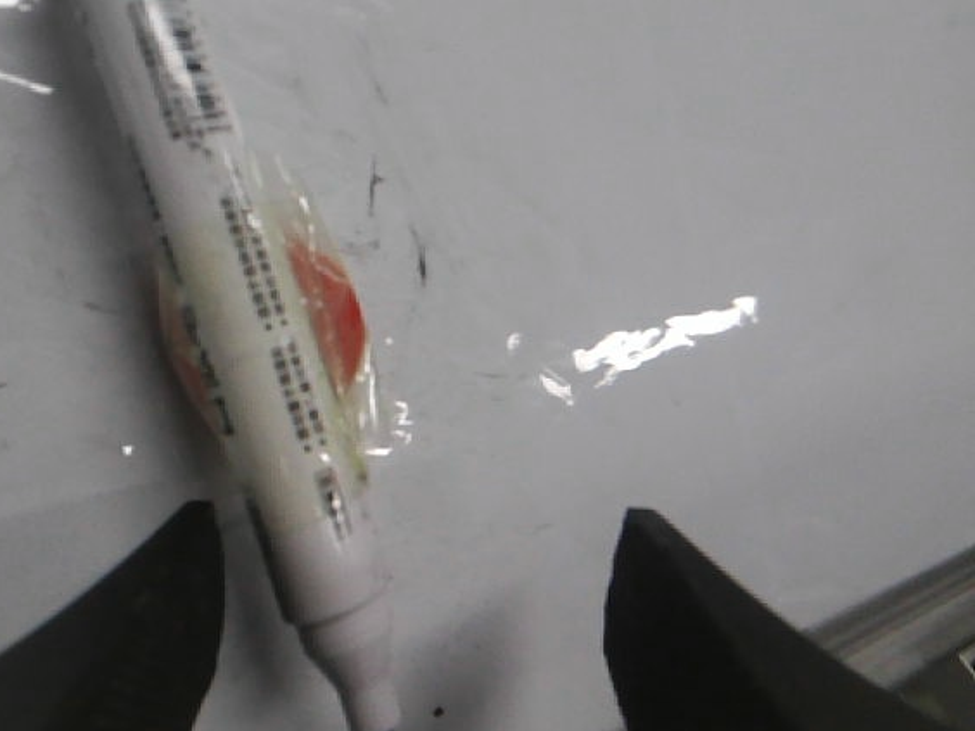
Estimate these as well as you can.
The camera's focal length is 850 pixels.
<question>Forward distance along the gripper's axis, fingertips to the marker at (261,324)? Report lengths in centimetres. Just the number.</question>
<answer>1.2</answer>
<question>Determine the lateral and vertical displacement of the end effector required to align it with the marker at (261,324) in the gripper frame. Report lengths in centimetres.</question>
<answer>2.1 to the left, 3.1 up</answer>
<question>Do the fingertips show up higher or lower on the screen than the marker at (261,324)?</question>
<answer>lower</answer>
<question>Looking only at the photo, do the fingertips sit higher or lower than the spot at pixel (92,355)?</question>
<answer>lower</answer>
